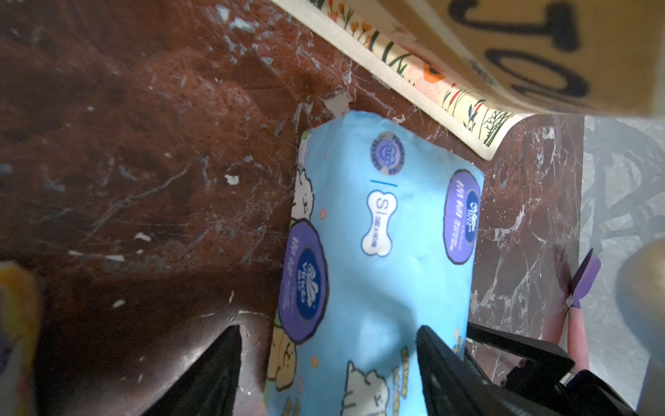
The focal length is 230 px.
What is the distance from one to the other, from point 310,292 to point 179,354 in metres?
0.067

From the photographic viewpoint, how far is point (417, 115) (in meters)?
0.185

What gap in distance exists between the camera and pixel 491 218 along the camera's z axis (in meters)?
0.256

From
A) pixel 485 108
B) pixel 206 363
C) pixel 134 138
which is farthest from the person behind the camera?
pixel 485 108

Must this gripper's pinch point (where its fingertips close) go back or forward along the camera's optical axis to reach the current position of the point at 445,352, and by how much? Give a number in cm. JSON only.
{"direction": "back", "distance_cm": 1.8}

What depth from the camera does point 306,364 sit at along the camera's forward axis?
9.3 centimetres

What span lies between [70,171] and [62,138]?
1.1cm

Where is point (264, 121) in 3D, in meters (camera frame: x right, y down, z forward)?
(-0.035, -0.041, 0.122)

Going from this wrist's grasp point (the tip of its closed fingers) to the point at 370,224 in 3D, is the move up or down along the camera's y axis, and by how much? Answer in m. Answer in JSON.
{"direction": "up", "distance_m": 0.044}

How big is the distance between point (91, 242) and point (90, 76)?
5.8 centimetres

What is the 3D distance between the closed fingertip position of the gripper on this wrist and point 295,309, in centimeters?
2.0

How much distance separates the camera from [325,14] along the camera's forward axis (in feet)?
0.444

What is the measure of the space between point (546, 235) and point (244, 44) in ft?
1.481

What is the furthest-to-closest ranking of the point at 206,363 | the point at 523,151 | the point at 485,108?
the point at 523,151
the point at 485,108
the point at 206,363

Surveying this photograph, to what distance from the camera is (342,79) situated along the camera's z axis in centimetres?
14.6

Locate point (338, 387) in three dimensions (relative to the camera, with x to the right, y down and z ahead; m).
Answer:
(0.003, 0.061, 0.085)

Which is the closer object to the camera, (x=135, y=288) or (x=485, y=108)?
(x=135, y=288)

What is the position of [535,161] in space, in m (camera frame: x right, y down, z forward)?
(0.281, -0.058, 0.319)

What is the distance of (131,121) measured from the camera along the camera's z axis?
93 mm

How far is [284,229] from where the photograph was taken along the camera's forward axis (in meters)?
0.129

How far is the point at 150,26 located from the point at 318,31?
0.081 m

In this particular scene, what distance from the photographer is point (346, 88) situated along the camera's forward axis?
148 millimetres

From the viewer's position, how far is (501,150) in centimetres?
26.4

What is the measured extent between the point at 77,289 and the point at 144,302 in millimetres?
22

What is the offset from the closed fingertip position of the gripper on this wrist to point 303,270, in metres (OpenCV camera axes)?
(-0.012, -0.025, 0.006)

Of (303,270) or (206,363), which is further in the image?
(303,270)

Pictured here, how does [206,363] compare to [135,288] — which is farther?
[135,288]
